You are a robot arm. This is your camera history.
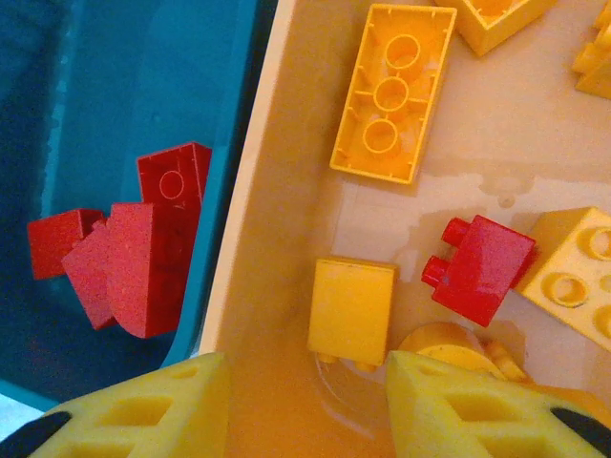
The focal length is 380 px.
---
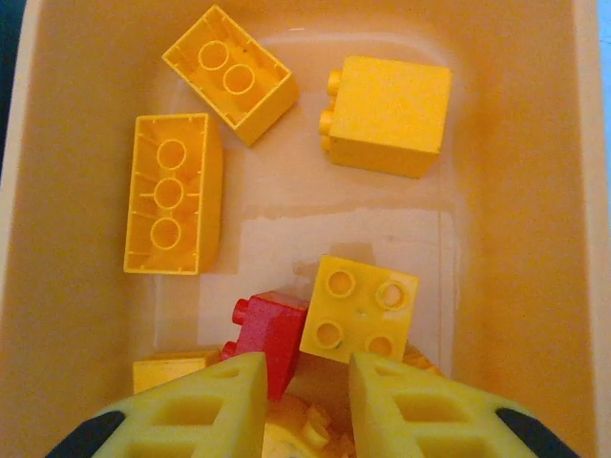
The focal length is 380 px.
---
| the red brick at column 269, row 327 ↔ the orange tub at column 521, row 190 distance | 0.092 metres. |
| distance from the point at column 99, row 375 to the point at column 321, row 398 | 0.087 metres. |
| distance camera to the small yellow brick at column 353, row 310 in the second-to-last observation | 0.147 metres. |
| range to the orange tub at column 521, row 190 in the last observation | 0.117 metres. |
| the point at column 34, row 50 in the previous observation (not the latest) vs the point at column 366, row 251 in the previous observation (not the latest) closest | The point at column 366, row 251 in the previous observation (not the latest). |
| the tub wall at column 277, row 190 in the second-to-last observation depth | 0.125 metres. |
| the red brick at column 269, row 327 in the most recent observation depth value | 0.126 metres. |
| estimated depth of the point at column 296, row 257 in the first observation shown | 0.153 metres. |
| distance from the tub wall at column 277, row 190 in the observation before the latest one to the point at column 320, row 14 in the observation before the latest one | 0.059 metres. |
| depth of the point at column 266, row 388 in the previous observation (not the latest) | 0.140 metres. |
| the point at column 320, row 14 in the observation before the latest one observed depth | 0.122 metres. |
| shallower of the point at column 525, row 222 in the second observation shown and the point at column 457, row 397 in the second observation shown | The point at column 457, row 397 in the second observation shown. |
